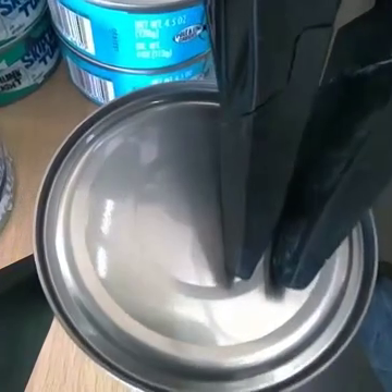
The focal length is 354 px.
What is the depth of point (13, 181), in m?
0.155
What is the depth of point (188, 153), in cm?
11.0
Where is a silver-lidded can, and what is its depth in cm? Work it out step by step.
Pixel: (131, 251)
Opposite edges: (60, 149), (329, 364)
Span in the image = sqrt((329 - 60)^2 + (364 - 149)^2) = 344 px
Real span ≈ 9.8 cm
Distance = focal length * real span / span in the image = 354 * 9.8 / 344 = 10.1 cm
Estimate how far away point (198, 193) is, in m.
0.109
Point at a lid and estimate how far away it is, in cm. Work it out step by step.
Pixel: (185, 294)
Opposite edges: (60, 149), (331, 364)
Span in the image = sqrt((331 - 60)^2 + (364 - 149)^2) = 346 px
Real span ≈ 9.9 cm
Distance = focal length * real span / span in the image = 354 * 9.9 / 346 = 10.1 cm
